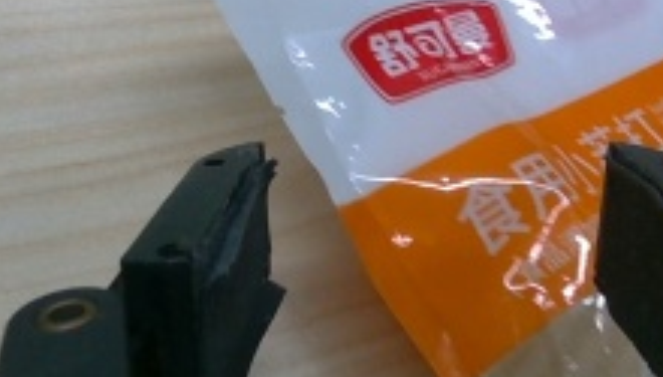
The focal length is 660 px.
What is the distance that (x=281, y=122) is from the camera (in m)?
0.147

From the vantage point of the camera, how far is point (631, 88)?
0.157m

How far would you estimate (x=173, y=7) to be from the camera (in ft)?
0.507

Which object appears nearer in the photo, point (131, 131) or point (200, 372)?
point (200, 372)

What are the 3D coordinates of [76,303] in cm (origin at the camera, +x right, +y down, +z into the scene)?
(-2.5, 1.1, 6.9)

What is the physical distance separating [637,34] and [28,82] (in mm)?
148

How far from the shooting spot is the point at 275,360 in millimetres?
122

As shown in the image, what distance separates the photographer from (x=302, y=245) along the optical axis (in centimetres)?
13.4

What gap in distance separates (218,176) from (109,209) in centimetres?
5.0

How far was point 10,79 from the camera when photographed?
0.444ft

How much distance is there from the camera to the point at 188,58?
0.148 metres

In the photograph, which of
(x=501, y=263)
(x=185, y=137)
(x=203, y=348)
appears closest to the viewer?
(x=203, y=348)

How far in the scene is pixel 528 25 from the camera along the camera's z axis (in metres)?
0.152

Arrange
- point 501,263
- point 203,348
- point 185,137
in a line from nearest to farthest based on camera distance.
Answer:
1. point 203,348
2. point 501,263
3. point 185,137

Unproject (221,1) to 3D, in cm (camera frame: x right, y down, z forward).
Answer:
(-2.0, -3.4, 12.0)

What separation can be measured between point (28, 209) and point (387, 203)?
65 mm

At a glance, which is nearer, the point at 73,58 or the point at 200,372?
the point at 200,372

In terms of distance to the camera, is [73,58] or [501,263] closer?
[501,263]

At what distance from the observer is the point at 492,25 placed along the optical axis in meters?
0.147

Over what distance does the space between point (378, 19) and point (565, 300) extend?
66 mm

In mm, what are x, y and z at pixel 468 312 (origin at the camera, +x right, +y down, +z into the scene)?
(24, 21, 113)
